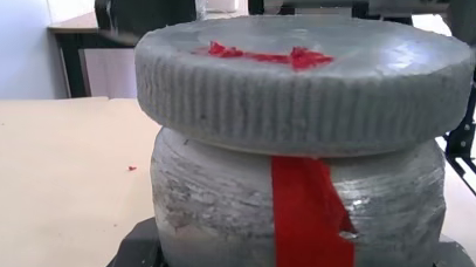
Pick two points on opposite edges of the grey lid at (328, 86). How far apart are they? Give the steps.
Real span ~ 4.5 cm
Edges: (137, 86), (469, 86)
Span in the image = 469 - 137 = 332 px
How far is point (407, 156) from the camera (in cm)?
6.1
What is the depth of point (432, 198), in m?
0.06
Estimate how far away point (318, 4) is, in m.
0.15
